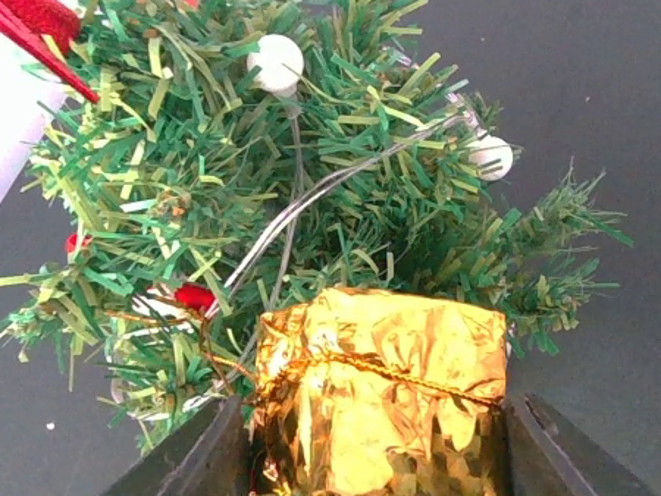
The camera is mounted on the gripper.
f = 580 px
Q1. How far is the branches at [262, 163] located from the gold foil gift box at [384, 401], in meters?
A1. 0.10 meters

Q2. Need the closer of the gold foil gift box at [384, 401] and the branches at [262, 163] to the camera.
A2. The gold foil gift box

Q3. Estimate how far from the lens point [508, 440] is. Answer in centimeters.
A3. 9 centimeters

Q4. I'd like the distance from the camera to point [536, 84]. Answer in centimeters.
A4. 42 centimeters

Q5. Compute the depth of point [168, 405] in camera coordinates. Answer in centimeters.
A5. 14 centimeters

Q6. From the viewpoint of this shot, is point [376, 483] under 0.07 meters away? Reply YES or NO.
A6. NO

